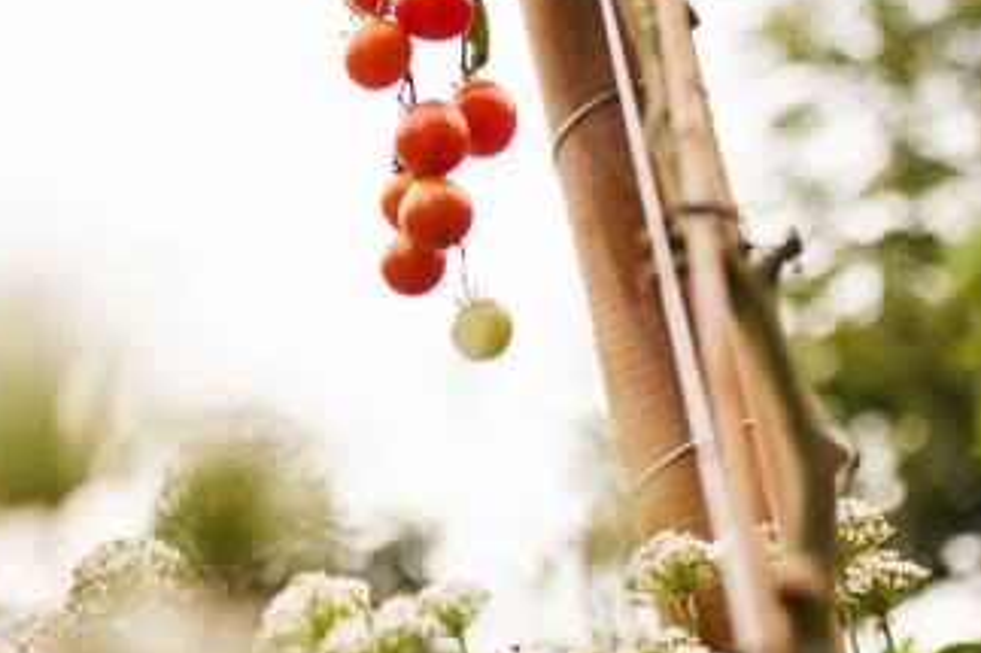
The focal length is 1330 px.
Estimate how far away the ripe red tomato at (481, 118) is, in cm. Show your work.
Edge pixels: (484, 77), (484, 158)
Real size ≈ 4.7 cm
Size in pixels = 158 - 77 = 81 px
Distance = focal length · real size / size in pixels = 1330 · 4.7 / 81 = 77.2 cm
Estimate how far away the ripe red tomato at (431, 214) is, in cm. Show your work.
Edge pixels: (398, 214), (474, 214)
Real size ≈ 4.2 cm
Size in pixels = 474 - 398 = 76 px
Distance = focal length · real size / size in pixels = 1330 · 4.2 / 76 = 73.5 cm
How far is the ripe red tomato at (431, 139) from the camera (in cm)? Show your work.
Edge pixels: (431, 100), (431, 177)
Real size ≈ 4.3 cm
Size in pixels = 177 - 100 = 77 px
Distance = focal length · real size / size in pixels = 1330 · 4.3 / 77 = 74.3 cm
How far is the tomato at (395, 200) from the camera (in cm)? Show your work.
Edge pixels: (402, 170), (386, 224)
Real size ≈ 3.2 cm
Size in pixels = √((402 - 386)² + (224 - 170)²) = 56 px
Distance = focal length · real size / size in pixels = 1330 · 3.2 / 56 = 76.0 cm
